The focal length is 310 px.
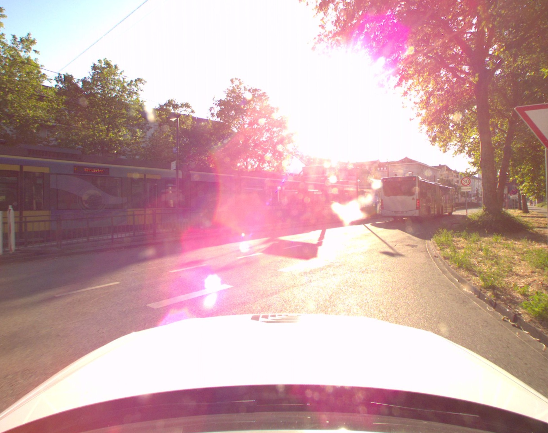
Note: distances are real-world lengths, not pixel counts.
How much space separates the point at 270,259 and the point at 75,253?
205 inches

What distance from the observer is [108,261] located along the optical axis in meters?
7.72

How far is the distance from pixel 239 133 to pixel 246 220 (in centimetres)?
2429

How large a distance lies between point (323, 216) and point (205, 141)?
20.3m

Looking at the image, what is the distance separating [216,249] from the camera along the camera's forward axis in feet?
30.8

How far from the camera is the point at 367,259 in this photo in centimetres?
793

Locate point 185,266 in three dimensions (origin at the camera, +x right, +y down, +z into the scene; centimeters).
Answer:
(-199, 111, 710)

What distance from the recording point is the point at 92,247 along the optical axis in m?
9.10

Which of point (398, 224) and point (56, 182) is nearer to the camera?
point (56, 182)

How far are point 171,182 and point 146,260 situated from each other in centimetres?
721

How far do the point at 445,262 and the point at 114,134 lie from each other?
29919mm

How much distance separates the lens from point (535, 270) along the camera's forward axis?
5.95 m

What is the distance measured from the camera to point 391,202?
2074 centimetres

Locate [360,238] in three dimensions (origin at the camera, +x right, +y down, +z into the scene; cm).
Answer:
(338, 80, 1226)

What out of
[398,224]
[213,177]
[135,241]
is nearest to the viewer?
[135,241]

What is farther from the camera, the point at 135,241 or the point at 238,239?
the point at 238,239

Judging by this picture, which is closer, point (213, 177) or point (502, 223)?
point (502, 223)

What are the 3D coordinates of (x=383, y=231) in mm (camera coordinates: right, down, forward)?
(5203, 676, 14918)

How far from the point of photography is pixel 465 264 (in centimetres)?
639

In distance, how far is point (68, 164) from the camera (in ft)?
35.9

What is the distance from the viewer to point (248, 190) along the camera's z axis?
18141mm

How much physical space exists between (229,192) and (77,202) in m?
7.47

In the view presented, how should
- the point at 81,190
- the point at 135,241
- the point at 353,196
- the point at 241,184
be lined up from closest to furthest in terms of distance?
the point at 135,241 → the point at 81,190 → the point at 241,184 → the point at 353,196
